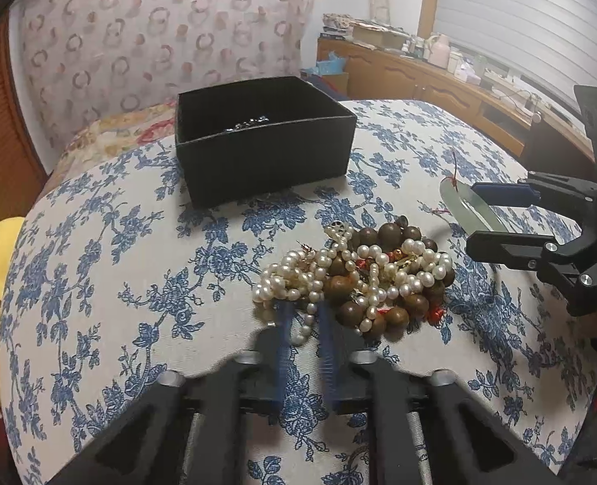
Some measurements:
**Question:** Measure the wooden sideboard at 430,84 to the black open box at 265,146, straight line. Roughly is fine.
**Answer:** 146 centimeters

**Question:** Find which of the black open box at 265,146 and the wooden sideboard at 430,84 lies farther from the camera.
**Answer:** The wooden sideboard

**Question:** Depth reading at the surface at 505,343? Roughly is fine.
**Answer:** 12 centimeters

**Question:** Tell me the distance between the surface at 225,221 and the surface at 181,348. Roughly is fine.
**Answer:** 9 centimeters

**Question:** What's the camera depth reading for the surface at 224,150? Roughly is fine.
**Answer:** 15 centimeters

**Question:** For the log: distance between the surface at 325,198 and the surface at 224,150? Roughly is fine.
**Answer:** 8 centimeters

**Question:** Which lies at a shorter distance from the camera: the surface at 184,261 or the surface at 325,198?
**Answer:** The surface at 184,261

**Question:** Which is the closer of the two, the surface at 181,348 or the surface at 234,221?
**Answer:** The surface at 181,348

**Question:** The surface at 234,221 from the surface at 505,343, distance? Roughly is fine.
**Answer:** 21 centimeters

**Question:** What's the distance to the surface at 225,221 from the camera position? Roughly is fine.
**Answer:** 17 centimeters

